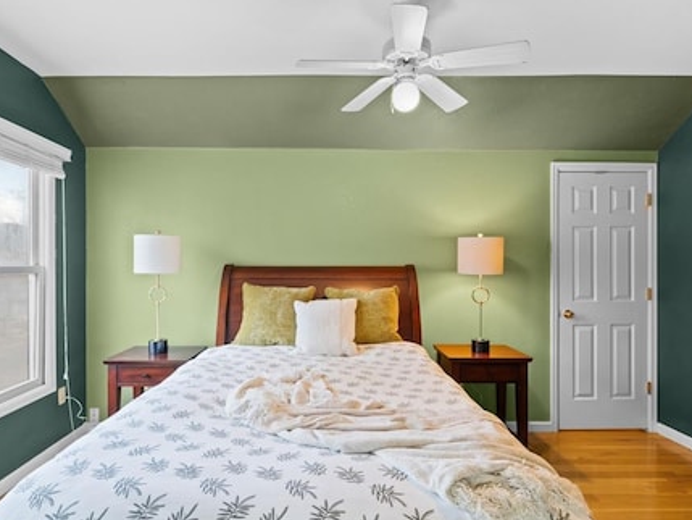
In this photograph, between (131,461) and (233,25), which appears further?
(233,25)

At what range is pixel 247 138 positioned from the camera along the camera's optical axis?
3.71 metres

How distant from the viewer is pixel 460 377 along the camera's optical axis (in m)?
3.29

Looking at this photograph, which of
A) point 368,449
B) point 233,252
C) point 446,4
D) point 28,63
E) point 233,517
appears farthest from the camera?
point 233,252

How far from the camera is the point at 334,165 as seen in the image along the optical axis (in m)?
3.84

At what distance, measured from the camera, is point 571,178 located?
12.9 ft

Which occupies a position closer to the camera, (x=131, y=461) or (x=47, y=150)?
(x=131, y=461)

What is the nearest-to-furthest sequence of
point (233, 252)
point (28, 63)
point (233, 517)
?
point (233, 517)
point (28, 63)
point (233, 252)

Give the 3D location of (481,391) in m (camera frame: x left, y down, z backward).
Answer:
(-1.06, 1.03, -3.80)

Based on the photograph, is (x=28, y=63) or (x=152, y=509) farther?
(x=28, y=63)

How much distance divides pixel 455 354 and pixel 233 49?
2.46 meters

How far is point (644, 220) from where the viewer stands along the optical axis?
155 inches

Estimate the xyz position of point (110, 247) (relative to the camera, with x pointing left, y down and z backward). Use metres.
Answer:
(1.88, -0.10, -3.77)

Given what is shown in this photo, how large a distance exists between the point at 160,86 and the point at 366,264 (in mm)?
1974

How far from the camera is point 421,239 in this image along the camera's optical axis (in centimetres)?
386

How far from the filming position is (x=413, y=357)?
287cm

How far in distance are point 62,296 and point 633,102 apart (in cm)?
435

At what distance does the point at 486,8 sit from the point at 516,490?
7.17 ft

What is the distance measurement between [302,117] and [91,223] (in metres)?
1.88

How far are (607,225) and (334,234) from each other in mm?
2181

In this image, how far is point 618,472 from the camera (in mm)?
3132

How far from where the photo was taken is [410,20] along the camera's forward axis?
78.5 inches

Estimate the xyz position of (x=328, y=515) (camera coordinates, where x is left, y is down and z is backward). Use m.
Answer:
(0.05, 0.65, -1.20)
